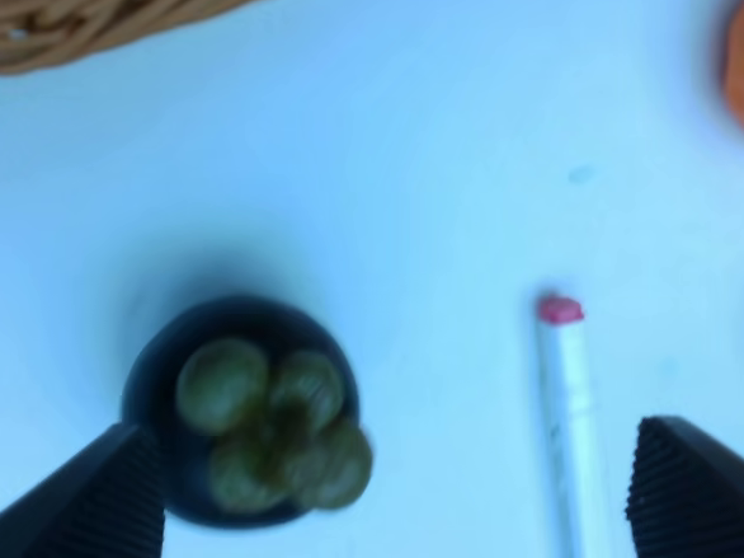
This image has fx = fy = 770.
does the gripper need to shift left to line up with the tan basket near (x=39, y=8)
Yes
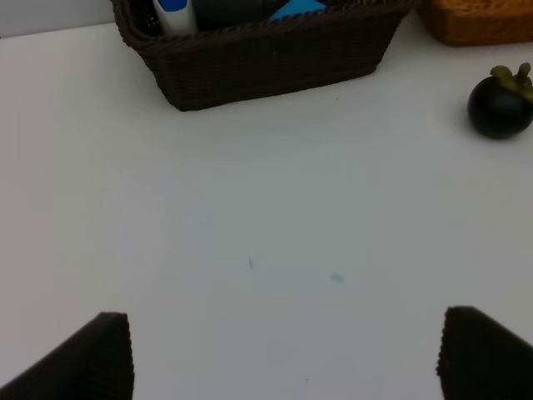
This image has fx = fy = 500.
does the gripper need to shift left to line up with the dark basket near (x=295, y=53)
No
